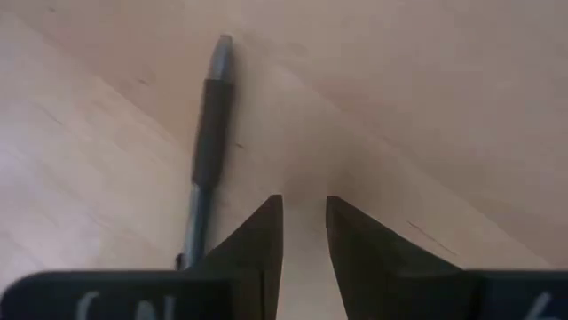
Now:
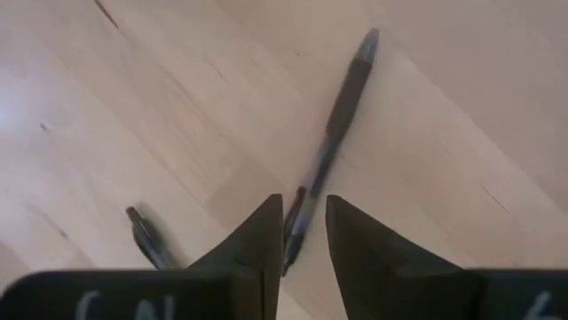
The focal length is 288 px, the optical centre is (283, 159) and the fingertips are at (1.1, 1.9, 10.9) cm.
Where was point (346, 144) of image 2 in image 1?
[228, 190]
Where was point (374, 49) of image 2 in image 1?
[231, 62]
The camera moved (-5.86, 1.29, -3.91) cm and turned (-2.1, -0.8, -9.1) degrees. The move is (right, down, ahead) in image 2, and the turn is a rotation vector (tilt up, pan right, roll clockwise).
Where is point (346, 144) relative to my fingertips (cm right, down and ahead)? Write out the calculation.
In image 1: (228, 190)
Lens distortion: small
Without the rotation = (228, 190) rotated by (2.1, 0.8, 9.1) degrees = (229, 171)
Shift in x = 229 - 346 = -117 px
Pixels from centre = 229 - 283 = -54 px
Depth = (focal length · move right - pixels from centre · move ahead) / shift = (288 · (-5.86) - (-54) · (-3.91)) / (-117) = (-1687.68 - 211.14) / (-117) = -1898.82 / (-117) = 16.2 cm
Right of the camera = (x - centre x) · depth / focal length = (346 - 283) · 16.2 / 288 = 3.5 cm
Down from the camera = (y - centre y) · depth / focal length = (144 - 159) · 16.2 / 288 = -0.8 cm
Offset = (right, down, depth) - fingertips = (3.5, -0.8, 16.2) - (1.1, 1.9, 10.9) = (2.4, -2.7, 5.3) cm
If I closed now, would that point be between the fingertips? no
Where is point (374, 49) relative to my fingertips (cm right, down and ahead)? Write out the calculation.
In image 1: (231, 62)
Lens distortion: small
Without the rotation = (231, 62) rotated by (2.1, 0.8, 9.1) degrees = (251, 44)
Shift in x = 251 - 374 = -123 px
Pixels from centre = 251 - 283 = -32 px
Depth = (focal length · move right - pixels from centre · move ahead) / shift = (288 · (-5.86) - (-32) · (-3.91)) / (-123) = (-1687.68 - 125.12) / (-123) = -1812.8 / (-123) = 14.7 cm
Right of the camera = (x - centre x) · depth / focal length = (374 - 283) · 14.7 / 288 = 4.6 cm
Down from the camera = (y - centre y) · depth / focal length = (49 - 159) · 14.7 / 288 = -5.6 cm
Offset = (right, down, depth) - fingertips = (4.6, -5.6, 14.7) - (1.1, 1.9, 10.9) = (3.5, -7.5, 3.8) cm
If I closed now, would that point be between the fingertips? no
